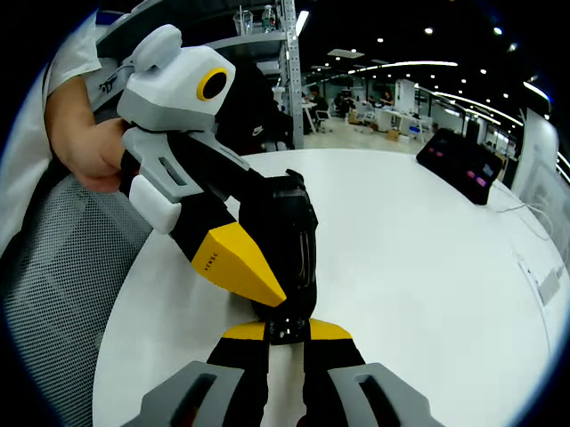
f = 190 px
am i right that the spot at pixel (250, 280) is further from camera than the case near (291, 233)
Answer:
nope
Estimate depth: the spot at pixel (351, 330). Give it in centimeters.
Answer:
approx. 12.7 cm
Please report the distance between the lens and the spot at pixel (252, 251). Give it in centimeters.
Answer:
approx. 9.2 cm
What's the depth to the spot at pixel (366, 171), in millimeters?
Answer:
approx. 365 mm
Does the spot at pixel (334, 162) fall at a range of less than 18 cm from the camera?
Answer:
nope
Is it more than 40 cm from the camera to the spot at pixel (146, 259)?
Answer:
nope
